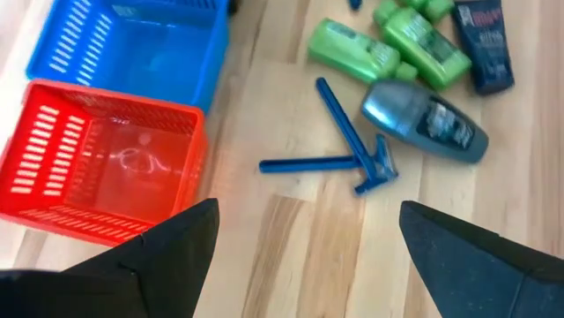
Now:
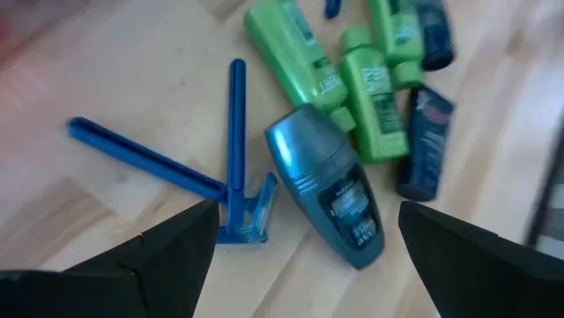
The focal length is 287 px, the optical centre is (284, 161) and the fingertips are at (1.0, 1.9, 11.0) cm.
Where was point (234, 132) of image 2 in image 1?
[341, 121]
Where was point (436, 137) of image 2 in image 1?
[491, 35]
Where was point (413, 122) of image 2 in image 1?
[465, 35]
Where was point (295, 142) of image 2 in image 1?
[382, 106]
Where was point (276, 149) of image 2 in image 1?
[372, 117]
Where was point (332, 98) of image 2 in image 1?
[391, 63]
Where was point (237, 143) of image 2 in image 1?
[347, 127]
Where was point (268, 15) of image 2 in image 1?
[321, 41]
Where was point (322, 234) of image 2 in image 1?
[433, 152]
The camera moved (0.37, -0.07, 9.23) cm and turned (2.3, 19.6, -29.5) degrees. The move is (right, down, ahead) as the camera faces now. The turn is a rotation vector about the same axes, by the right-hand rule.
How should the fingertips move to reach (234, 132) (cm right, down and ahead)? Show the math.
Match in image 1: (341, 121)
Lens distortion: small
Corrected for the turn = (341, 121) rotated by (-2.3, -19.6, 29.5) degrees = (255, 141)
Disparity in x = 255 - 234 = 21 px
Pixels from centre = 255 - 284 = -29 px
Depth = (focal length * move right - pixels from centre * move ahead) / disparity = (287 * 0.37 - (-29) * 9.23) / 21 = (106.19 - (-267.67)) / 21 = 373.86 / 21 = 17.8 cm
Right of the camera = (x - centre x) * depth / focal length = (234 - 284) * 17.8 / 287 = -3.1 cm
Down from the camera = (y - centre y) * depth / focal length = (132 - 161) * 17.8 / 287 = -1.8 cm
From the fingertips = (right, down, depth) - fingertips = (-3.1, -1.8, 17.8) - (1.0, 1.9, 11.0) = (-4.1, -3.7, 6.8) cm
Would the fingertips close on that exact spot? no
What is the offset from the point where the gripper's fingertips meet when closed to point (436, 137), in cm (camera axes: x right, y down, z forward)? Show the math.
Match in image 1: (491, 35)
Lens distortion: small
Corrected for the turn = (491, 35) rotated by (-2.3, -19.6, 29.5) degrees = (394, 143)
Disparity in x = 394 - 436 = -42 px
Pixels from centre = 394 - 284 = 110 px
Depth = (focal length * move right - pixels from centre * move ahead) / disparity = (287 * 0.37 - 110 * 9.23) / (-42) = (106.19 - 1015.3) / (-42) = -909.11 / (-42) = 21.6 cm
Right of the camera: about 11.6 cm
Down from the camera: about -1.9 cm
From the fingertips = (right, down, depth) - fingertips = (11.6, -1.9, 21.6) - (1.0, 1.9, 11.0) = (10.6, -3.8, 10.6) cm
Would the fingertips close on that exact spot? no
